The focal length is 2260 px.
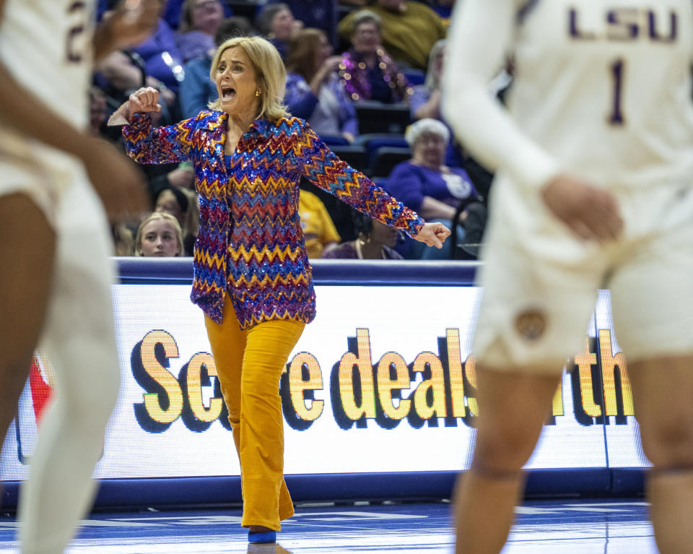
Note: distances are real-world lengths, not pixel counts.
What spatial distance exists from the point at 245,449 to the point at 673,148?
15.5 ft

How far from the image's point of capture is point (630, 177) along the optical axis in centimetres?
446

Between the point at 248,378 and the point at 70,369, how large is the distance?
4.71 m

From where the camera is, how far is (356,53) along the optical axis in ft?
66.4

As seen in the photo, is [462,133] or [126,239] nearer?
[462,133]

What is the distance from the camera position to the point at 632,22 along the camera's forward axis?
440 centimetres

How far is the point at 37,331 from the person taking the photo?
4.18 m

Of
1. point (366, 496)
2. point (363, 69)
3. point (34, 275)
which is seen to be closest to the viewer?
point (34, 275)

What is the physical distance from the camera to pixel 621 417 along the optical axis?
12031 mm

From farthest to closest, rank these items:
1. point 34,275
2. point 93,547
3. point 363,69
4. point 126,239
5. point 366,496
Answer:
point 363,69 → point 126,239 → point 366,496 → point 93,547 → point 34,275

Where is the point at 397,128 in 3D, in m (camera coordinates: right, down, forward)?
(0.47, -1.36, 20.72)

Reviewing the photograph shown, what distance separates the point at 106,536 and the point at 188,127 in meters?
1.79

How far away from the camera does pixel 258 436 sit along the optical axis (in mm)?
9023

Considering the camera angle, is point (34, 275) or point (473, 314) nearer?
point (34, 275)

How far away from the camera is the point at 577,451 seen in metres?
11.9

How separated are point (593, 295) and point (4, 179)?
1.23 metres

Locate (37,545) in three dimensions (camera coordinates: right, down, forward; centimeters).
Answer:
(-59, 51, 432)

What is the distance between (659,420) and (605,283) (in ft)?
1.12

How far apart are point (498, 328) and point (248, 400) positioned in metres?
4.58

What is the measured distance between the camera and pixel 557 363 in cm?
452

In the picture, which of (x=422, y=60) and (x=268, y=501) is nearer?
(x=268, y=501)

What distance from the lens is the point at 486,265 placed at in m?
4.65

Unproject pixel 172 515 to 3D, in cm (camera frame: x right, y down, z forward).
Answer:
(-82, 111, 1056)
